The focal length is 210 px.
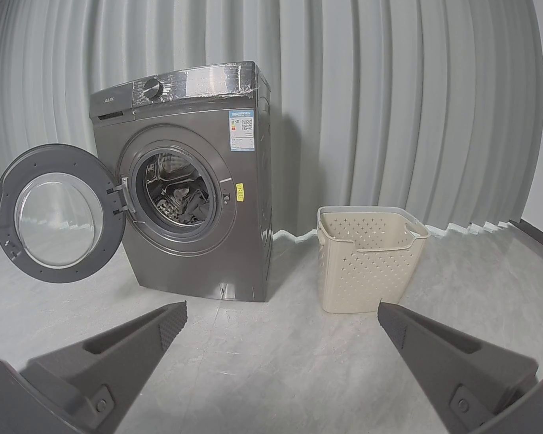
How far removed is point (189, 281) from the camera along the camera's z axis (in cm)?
77.7

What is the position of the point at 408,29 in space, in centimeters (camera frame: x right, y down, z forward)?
(72.4, -97.7, 68.7)

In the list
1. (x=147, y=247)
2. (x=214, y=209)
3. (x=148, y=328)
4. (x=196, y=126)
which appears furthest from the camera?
(x=147, y=247)

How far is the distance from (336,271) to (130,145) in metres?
0.78

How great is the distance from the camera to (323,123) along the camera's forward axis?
101.3 centimetres

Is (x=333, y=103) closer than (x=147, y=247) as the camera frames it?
No

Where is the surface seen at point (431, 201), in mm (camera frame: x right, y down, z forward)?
(1045, -86, 1125)

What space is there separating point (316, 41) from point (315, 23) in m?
0.10

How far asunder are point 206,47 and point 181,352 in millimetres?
1375

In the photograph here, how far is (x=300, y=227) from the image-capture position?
1.23 meters

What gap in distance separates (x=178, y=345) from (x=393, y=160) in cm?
134.8

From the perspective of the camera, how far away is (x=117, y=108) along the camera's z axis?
0.50m

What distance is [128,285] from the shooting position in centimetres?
86.3

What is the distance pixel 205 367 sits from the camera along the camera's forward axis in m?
0.56

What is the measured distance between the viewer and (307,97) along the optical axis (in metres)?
0.92

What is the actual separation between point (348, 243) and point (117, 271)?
114.1 centimetres

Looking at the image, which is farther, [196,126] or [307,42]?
[307,42]

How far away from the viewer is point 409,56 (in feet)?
2.49

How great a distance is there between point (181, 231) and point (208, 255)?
131 mm

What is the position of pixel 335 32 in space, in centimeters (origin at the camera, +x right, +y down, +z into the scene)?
(31.8, -91.8, 76.3)

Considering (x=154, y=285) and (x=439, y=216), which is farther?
(x=439, y=216)

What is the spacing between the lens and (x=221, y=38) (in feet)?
2.55

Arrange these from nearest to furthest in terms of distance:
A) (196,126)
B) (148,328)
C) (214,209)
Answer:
(148,328) → (196,126) → (214,209)
